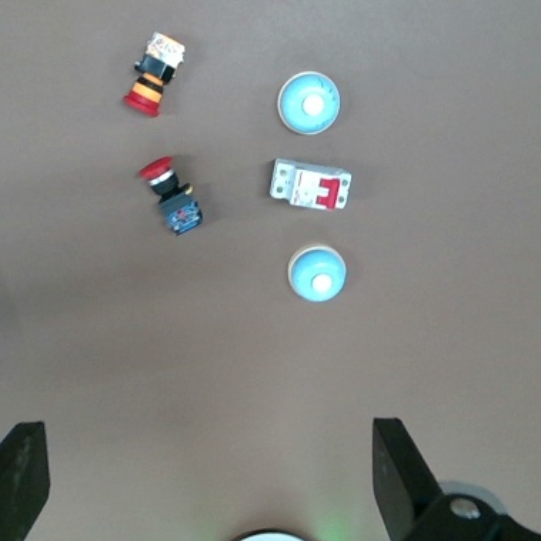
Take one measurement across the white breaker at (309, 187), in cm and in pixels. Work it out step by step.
Real span ≈ 4.1 cm
Opposite edges: (307, 206), (313, 165)
Apparent span = √((313 − 307)² + (206 − 165)²) = 41 px
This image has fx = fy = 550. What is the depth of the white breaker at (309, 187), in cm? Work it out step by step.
Distance from the camera = focal length × real span ÷ apparent span = 550 × 4.1 ÷ 41 = 55.0 cm
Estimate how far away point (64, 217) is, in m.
0.604
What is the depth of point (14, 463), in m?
0.128
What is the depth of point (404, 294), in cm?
64.4
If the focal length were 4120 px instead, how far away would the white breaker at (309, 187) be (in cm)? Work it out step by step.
Distance from the camera = focal length × real span ÷ apparent span = 4120 × 4.1 ÷ 41 = 412.0 cm
